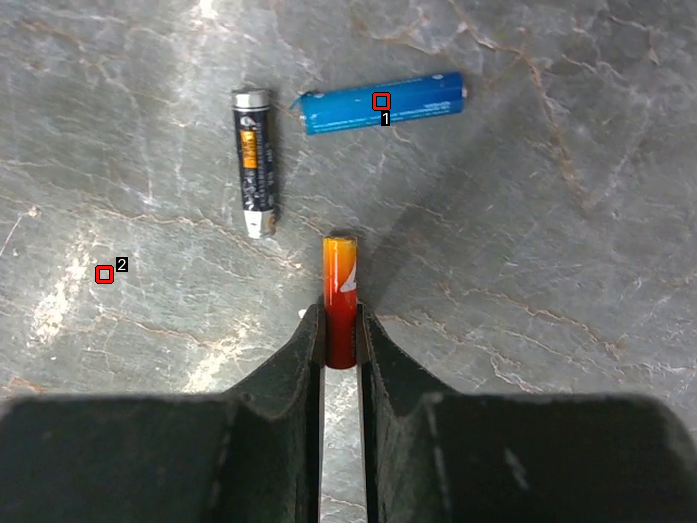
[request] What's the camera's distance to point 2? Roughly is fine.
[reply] about 15 cm
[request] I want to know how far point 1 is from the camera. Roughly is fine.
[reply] about 11 cm
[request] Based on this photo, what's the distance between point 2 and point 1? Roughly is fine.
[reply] about 11 cm
